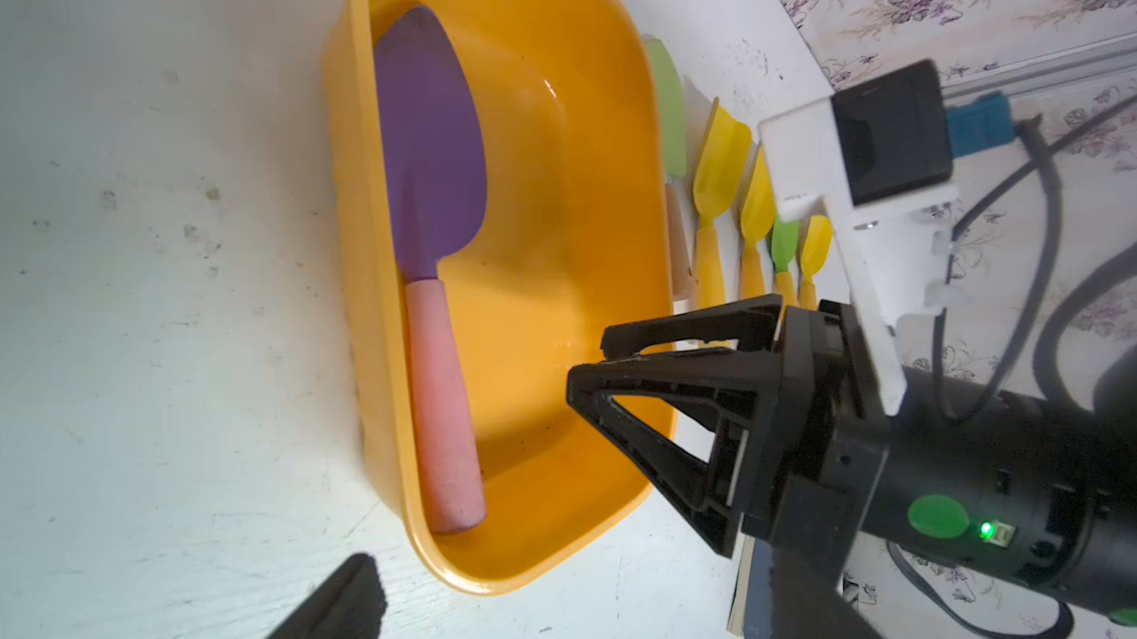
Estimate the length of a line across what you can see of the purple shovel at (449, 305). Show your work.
True size ~ 22.0 cm
Edges: (417, 6), (474, 526)
Size in pixels = sqrt((474 - 417)**2 + (526 - 6)**2) = 523 px
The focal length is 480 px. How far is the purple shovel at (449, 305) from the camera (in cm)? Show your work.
Depth = focal length * true size / size in pixels = 480 * 22.0 / 523 = 20.2 cm
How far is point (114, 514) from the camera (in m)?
0.154
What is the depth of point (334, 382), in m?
0.203
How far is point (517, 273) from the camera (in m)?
0.270
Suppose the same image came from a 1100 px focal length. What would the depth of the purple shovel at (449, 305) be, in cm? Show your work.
Depth = focal length * true size / size in pixels = 1100 * 22.0 / 523 = 46.3 cm
